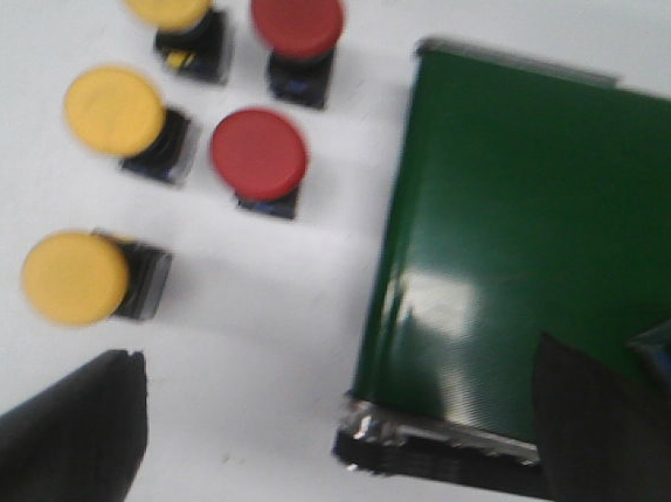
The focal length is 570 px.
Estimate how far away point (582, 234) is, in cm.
22.7
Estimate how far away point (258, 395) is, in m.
0.288
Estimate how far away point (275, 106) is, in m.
0.299
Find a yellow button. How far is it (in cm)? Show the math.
Pixel: (76, 271)
Edge pixels: (75, 232), (75, 325)
Size in pixels = 325 − 232 = 93 px
Real size ≈ 3.5 cm
Distance = focal length × real size / size in pixels = 570 × 3.5 / 93 = 21.5 cm
